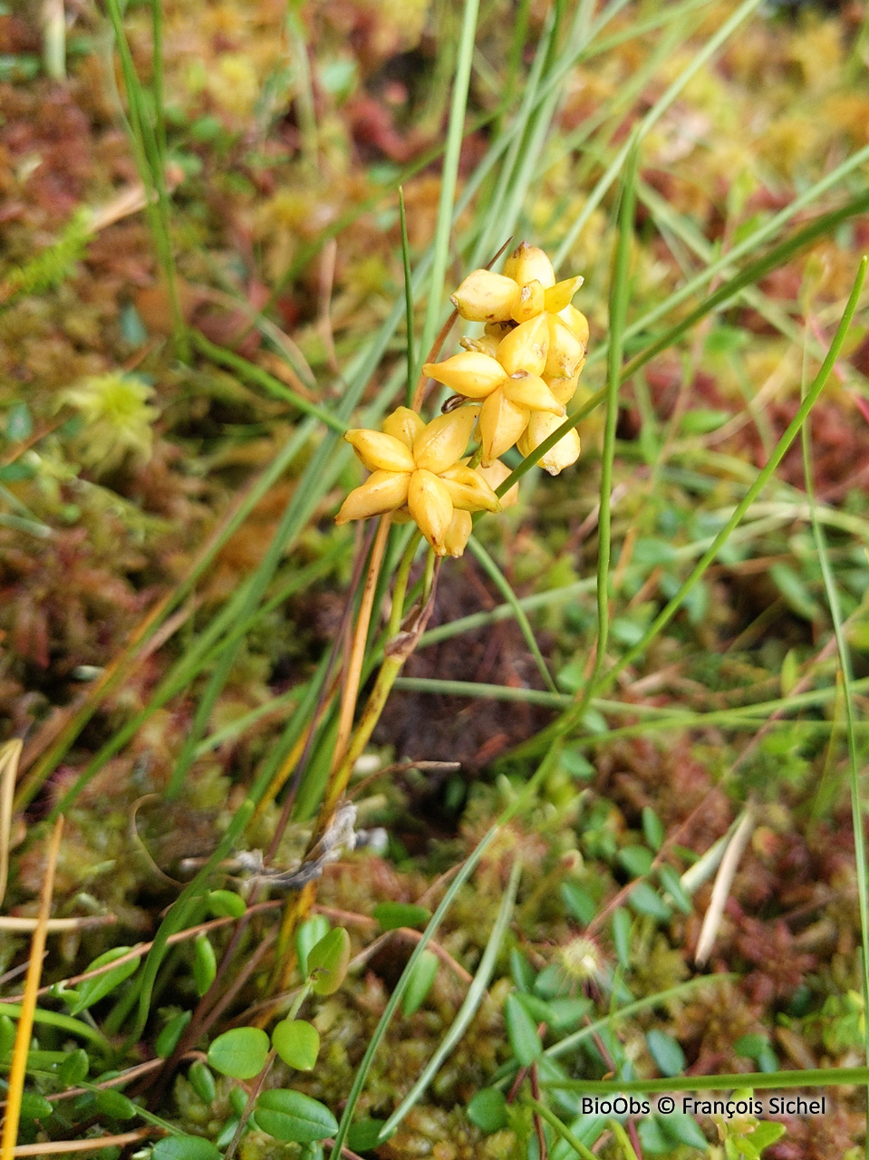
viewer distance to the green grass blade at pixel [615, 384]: 74 millimetres.
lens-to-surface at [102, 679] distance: 126 millimetres.
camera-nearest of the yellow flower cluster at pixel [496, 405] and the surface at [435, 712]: The yellow flower cluster at pixel [496, 405].
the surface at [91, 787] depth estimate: 116 millimetres.
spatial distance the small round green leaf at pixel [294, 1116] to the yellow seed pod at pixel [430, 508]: 60 millimetres.
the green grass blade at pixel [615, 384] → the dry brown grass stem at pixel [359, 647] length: 40 millimetres.
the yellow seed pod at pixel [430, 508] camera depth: 76 millimetres.
